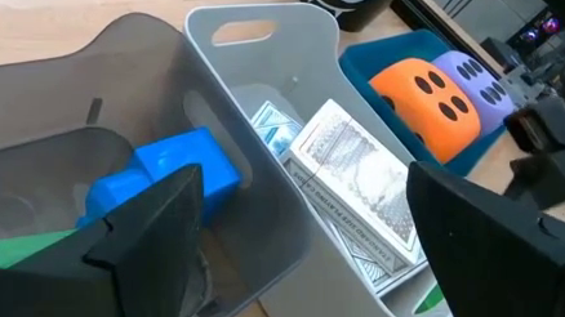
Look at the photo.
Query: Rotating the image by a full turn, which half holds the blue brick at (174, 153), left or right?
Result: left
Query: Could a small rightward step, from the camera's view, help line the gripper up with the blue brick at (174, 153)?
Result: no
